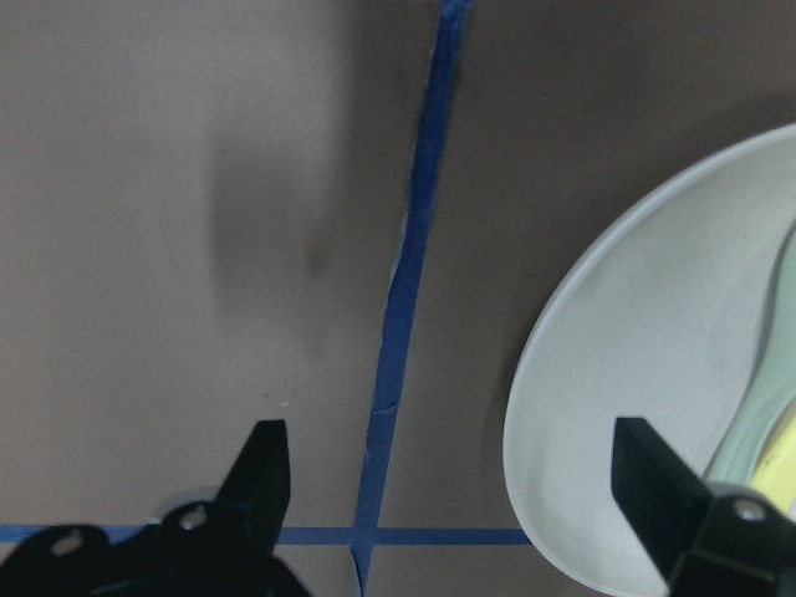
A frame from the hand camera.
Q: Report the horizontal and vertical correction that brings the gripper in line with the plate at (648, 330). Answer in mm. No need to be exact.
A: right 77 mm, up 14 mm
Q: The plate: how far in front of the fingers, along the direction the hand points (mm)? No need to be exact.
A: 64 mm
